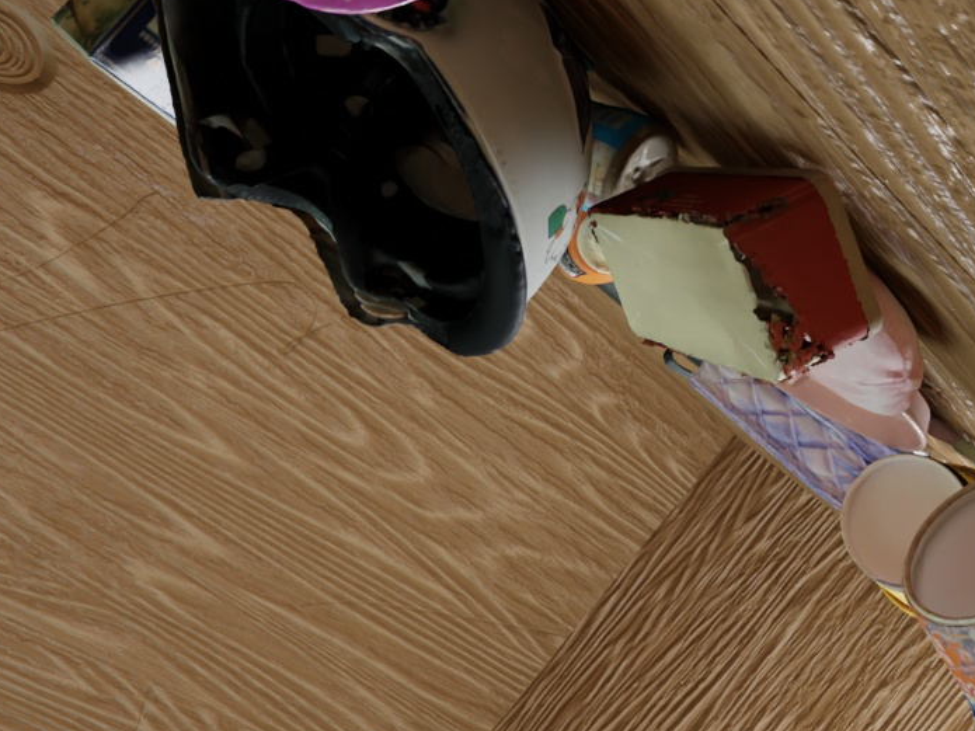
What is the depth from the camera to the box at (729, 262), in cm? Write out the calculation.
Opposite edges: (589, 264), (865, 264)
Actual size parallel to the image plane: about 13.7 cm
Apparent size = 865 - 589 = 276 px
Focal length: about 1290 px
Depth = focal length * actual size / apparent size = 1290 * 13.7 / 276 = 64.0 cm
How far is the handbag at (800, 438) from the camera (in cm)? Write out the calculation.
Opposite edges: (675, 365), (869, 466)
Actual size parallel to the image plane: about 18.2 cm
Apparent size = sqrt((869 - 675)^2 + (466 - 365)^2) = 219 px
Depth = focal length * actual size / apparent size = 1290 * 18.2 / 219 = 107.2 cm
